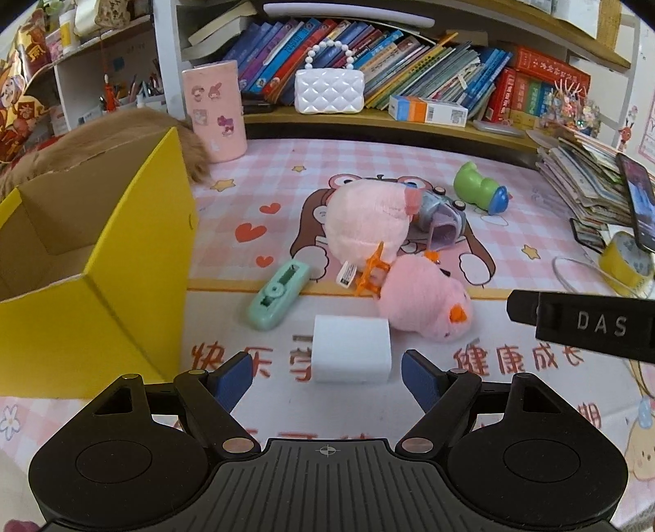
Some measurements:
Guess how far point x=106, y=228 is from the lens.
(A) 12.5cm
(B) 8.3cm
A
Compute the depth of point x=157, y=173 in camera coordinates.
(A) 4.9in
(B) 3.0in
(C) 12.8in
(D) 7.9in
D
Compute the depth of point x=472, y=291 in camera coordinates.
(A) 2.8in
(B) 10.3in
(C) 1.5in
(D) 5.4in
B
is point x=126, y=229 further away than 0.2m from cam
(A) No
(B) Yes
A
